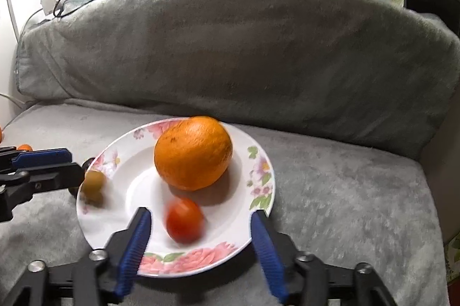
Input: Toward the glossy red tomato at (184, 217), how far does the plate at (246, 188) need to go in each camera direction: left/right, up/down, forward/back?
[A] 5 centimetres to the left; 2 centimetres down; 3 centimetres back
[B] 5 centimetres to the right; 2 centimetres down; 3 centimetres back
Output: [A]
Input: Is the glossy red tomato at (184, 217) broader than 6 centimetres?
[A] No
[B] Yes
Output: [A]
